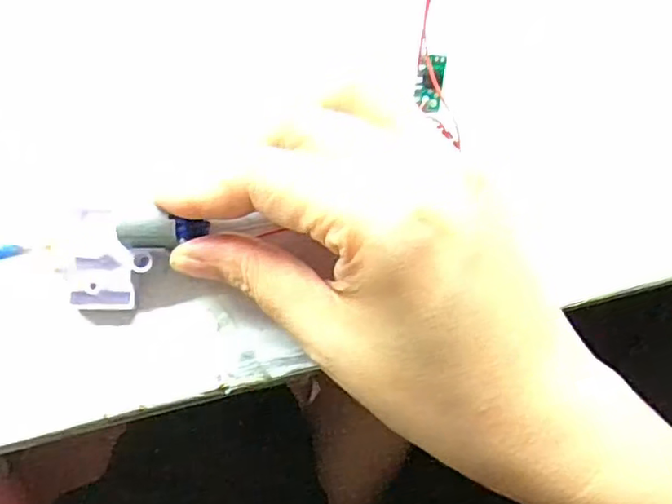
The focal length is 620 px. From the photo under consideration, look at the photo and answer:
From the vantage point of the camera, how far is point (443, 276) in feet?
0.475

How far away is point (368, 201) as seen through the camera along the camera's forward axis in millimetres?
147

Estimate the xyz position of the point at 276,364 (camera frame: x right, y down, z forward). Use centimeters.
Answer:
(-1.9, 3.6, 20.0)

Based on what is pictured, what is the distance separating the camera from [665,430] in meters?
0.196

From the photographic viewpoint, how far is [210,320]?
0.667ft

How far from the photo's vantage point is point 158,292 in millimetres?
207

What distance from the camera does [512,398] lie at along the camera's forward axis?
0.155 metres

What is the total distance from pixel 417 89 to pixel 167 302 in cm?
11.2

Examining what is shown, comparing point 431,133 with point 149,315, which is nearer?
point 431,133

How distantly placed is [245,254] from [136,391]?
0.199 feet

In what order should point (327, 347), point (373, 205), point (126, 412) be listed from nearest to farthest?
point (373, 205)
point (327, 347)
point (126, 412)

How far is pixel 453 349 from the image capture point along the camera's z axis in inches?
5.83

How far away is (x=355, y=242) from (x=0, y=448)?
13.8 cm

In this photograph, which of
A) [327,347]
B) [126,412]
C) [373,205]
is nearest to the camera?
[373,205]

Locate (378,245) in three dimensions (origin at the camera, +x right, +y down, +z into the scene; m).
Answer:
(0.010, -0.002, 0.144)

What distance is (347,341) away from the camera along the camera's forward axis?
0.163m

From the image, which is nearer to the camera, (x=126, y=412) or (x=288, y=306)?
(x=288, y=306)

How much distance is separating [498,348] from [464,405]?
1.6cm

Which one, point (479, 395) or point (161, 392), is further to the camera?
point (161, 392)

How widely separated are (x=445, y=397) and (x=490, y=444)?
0.018 m

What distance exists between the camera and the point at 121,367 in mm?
202

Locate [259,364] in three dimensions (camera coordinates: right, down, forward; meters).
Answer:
(-0.025, 0.036, 0.200)
